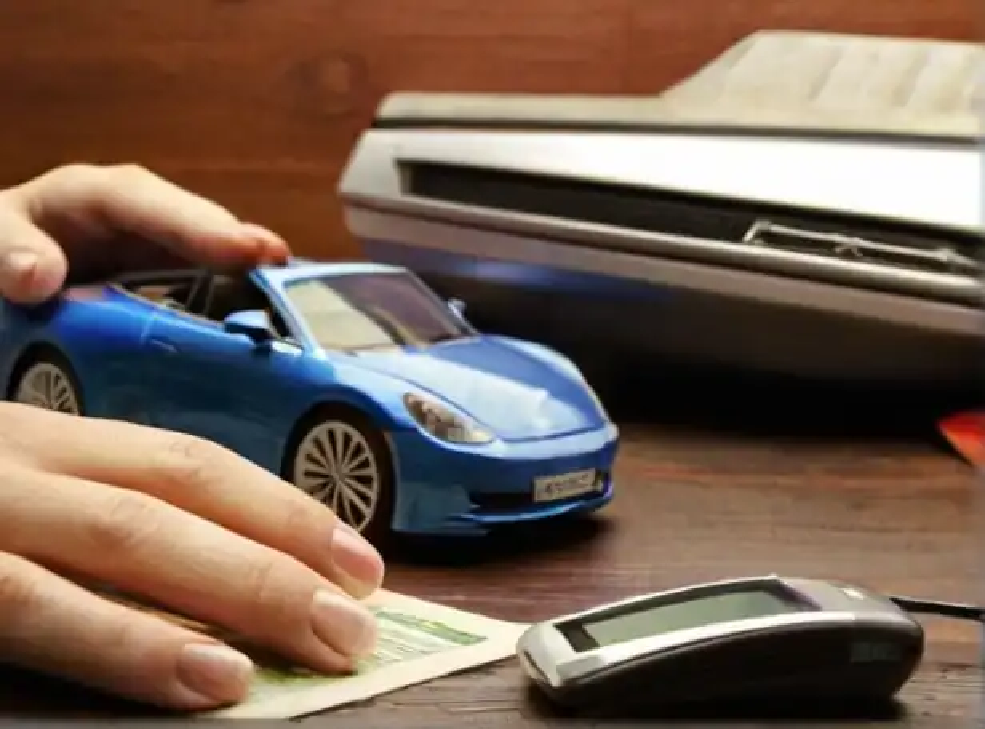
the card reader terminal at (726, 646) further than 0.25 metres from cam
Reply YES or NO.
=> YES
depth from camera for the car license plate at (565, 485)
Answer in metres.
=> 0.607 metres
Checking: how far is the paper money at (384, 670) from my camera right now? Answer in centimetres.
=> 53.1 centimetres
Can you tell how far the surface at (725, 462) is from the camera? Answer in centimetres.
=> 71.8 centimetres
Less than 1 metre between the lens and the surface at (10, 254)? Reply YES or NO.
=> YES
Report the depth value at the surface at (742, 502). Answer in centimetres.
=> 67.4 centimetres
